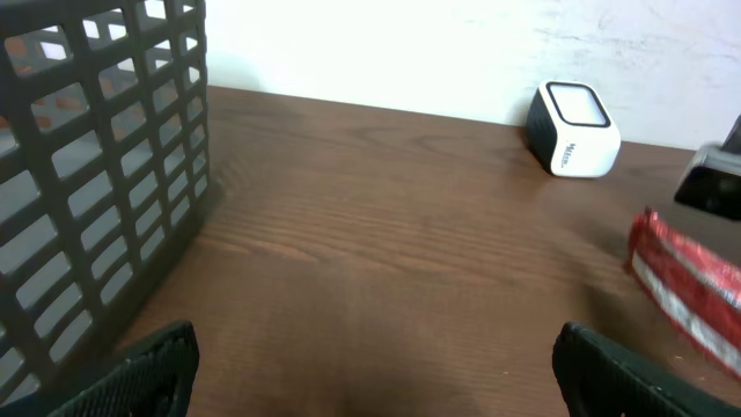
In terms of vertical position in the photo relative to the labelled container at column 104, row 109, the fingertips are further down.
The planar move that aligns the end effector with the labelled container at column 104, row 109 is 12.8 cm left and 3.6 cm up.
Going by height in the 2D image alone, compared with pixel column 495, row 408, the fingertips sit higher.
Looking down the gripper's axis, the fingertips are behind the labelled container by 11.1 cm.
